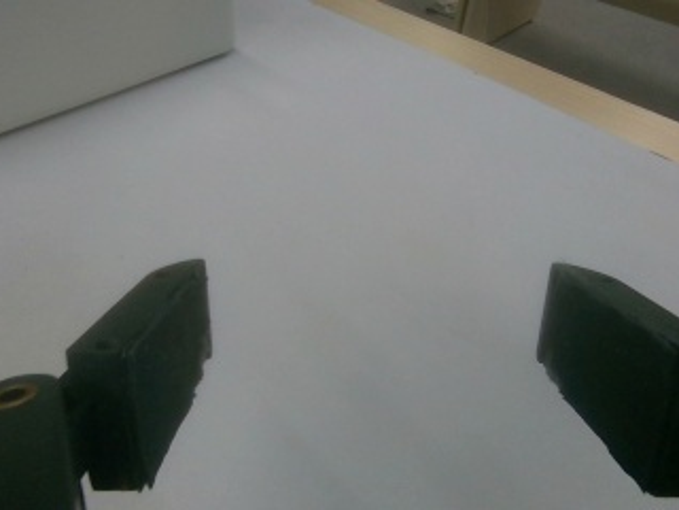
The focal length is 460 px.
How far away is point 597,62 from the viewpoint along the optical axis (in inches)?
72.35

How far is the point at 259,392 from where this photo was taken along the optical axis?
7.93 inches

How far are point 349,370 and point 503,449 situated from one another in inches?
2.79

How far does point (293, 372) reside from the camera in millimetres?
208

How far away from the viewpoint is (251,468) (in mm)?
180

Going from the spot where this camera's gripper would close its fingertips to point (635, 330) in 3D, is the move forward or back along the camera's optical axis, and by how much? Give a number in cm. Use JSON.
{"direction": "back", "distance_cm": 3.9}

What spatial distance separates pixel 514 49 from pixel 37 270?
207.2cm

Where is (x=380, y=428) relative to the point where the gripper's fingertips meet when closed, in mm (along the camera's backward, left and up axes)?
(-78, -10, -65)

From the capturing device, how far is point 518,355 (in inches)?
8.45

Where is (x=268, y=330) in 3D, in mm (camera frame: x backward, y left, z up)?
(-222, 34, -36)

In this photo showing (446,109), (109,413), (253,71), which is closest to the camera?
(109,413)

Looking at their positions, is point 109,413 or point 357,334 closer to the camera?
point 109,413

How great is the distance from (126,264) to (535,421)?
0.213 m

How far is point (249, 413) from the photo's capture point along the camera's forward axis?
0.195 metres

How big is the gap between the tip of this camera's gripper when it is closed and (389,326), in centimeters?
11.7

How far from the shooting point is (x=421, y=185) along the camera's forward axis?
0.956 ft

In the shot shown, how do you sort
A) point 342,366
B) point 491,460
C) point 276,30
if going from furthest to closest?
point 276,30 → point 342,366 → point 491,460

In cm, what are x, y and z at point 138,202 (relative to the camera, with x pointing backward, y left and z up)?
(-27.5, 12.1, 3.1)

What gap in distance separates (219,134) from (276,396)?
0.198m

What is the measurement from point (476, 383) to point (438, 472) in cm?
4.4

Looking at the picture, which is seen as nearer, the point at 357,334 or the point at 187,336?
the point at 187,336

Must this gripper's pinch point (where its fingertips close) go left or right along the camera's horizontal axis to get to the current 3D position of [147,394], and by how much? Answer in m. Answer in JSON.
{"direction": "left", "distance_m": 0.036}

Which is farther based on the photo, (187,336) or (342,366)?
(342,366)

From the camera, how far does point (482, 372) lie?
20.9cm

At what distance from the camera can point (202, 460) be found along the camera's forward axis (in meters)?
0.182

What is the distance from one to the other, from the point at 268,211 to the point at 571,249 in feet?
0.570

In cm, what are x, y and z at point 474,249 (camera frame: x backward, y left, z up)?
(-25.7, -7.4, 0.3)
